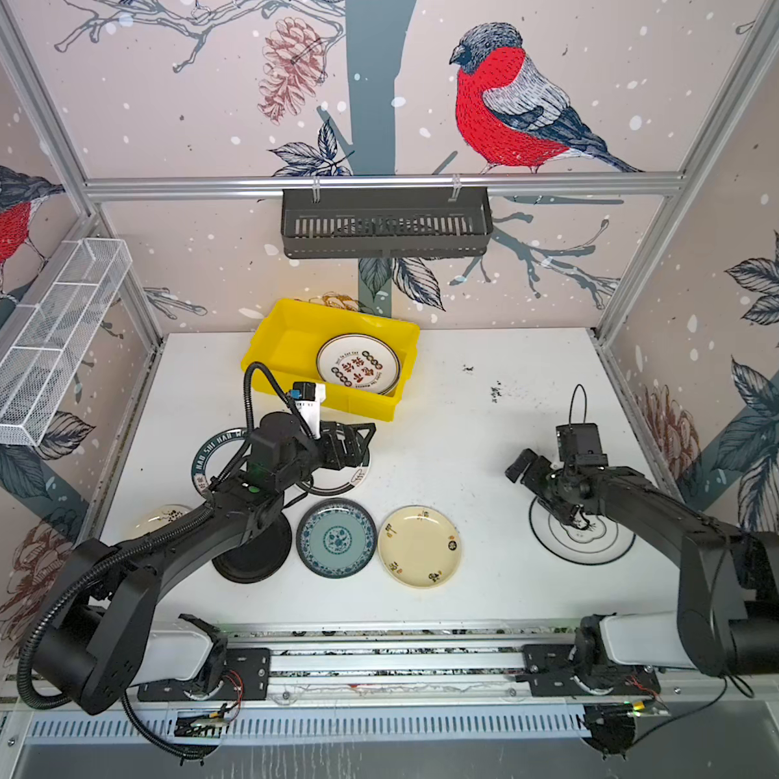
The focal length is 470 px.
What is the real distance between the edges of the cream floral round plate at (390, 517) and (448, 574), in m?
0.143
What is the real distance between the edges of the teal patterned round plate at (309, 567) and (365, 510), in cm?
14.7
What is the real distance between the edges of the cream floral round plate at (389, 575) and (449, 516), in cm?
15.8
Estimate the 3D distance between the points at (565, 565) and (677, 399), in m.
0.457
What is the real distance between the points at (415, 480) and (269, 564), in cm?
33.2
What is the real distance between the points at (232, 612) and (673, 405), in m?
0.978
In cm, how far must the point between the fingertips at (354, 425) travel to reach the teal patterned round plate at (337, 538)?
22.5
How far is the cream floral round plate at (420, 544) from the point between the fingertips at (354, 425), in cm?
25.7
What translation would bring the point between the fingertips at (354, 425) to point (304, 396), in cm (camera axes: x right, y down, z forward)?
-8.0, -5.5, -9.2
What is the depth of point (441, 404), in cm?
110.8
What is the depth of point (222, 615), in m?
0.819
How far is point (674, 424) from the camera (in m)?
1.013
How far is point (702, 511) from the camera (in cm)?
93.5
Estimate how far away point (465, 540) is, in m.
0.888
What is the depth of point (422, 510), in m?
0.917
